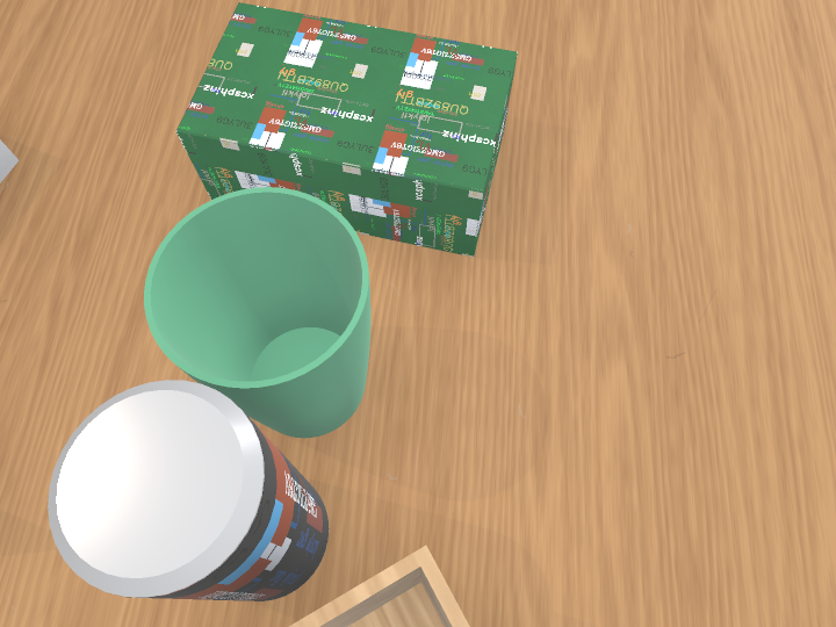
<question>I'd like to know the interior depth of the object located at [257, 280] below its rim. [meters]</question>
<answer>0.100 m.</answer>
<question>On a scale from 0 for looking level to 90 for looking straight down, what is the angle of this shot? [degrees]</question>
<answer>66°.</answer>
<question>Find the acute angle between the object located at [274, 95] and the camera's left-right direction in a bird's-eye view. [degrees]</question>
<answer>14°.</answer>
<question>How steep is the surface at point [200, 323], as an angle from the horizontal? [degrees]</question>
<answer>85°.</answer>
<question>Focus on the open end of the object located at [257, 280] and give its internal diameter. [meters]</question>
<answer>0.068 m.</answer>
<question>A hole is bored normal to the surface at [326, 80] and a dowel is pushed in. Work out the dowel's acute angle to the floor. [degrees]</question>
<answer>90°.</answer>
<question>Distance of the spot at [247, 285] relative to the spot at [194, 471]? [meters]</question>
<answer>0.124 m.</answer>
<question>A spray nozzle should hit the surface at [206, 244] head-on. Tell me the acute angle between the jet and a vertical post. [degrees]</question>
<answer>87°.</answer>
